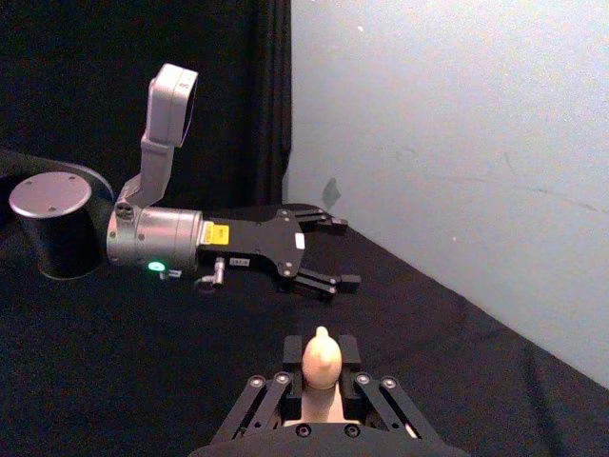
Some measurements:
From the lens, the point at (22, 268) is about 0.54 m away.
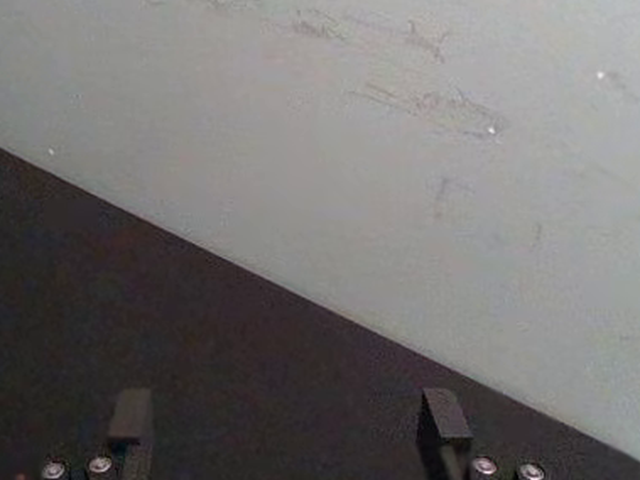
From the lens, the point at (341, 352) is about 0.41 m away.
